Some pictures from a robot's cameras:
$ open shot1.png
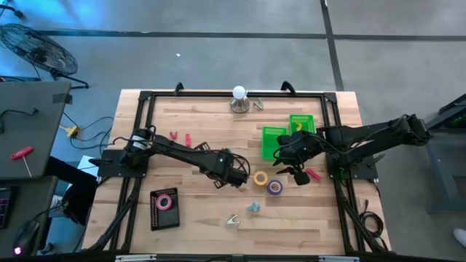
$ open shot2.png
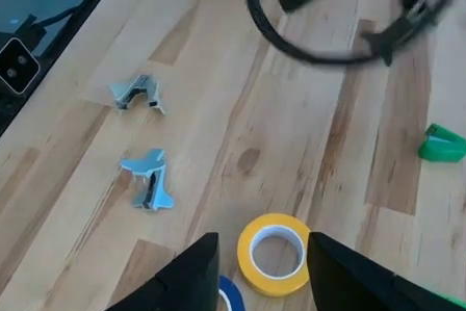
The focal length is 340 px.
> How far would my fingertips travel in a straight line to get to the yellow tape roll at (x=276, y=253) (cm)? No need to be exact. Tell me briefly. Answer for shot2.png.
About 18 cm.
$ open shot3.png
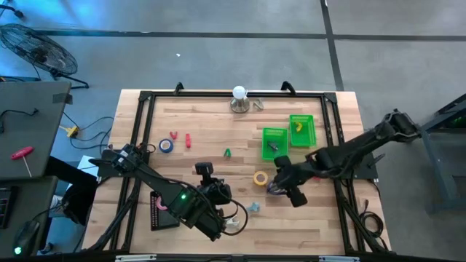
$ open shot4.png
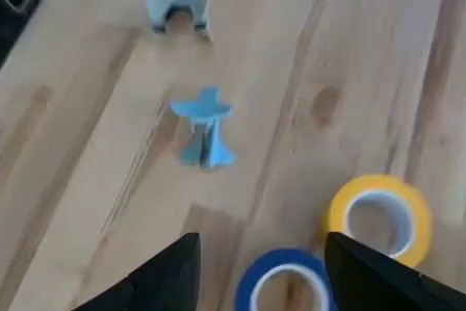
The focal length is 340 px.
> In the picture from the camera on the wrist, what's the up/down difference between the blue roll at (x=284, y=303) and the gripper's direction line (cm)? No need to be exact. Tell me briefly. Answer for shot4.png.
A correction of 9 cm down.
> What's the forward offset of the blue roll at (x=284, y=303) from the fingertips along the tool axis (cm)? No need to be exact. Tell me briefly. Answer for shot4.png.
Looks like 8 cm.
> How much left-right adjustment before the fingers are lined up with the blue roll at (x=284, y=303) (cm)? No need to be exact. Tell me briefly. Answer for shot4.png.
It's 2 cm right.
